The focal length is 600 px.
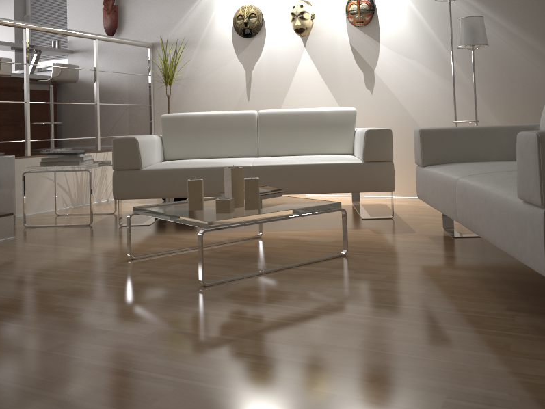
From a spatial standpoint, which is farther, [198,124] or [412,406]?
[198,124]

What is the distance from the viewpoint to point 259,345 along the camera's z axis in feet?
5.87

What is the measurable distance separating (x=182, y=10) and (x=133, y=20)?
63 cm

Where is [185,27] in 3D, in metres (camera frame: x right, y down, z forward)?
(-0.85, -1.72, 5.66)

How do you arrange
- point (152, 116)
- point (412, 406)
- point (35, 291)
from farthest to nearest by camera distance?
point (152, 116) → point (35, 291) → point (412, 406)

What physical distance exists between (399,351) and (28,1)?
664 centimetres

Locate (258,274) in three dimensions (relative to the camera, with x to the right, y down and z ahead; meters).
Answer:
(-0.06, 0.28, 2.59)

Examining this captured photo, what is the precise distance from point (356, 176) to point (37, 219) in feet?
7.66

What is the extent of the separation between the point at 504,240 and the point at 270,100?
3640 mm

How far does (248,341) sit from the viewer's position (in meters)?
1.82

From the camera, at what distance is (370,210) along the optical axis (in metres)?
4.30

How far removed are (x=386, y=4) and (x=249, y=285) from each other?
125 inches

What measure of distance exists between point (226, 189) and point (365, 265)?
71 cm

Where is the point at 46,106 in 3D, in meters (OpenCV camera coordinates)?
(-2.42, -1.04, 6.35)

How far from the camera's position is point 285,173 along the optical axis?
375 centimetres

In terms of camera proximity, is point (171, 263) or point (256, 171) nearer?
point (171, 263)

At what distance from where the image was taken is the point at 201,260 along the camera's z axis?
241 cm

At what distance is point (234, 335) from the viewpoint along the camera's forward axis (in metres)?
1.88

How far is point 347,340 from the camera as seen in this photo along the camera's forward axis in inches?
70.9

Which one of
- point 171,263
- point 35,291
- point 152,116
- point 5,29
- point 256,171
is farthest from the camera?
point 5,29

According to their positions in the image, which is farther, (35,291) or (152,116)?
(152,116)

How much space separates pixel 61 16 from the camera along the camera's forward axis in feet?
21.6

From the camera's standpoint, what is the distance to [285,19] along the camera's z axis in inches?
203
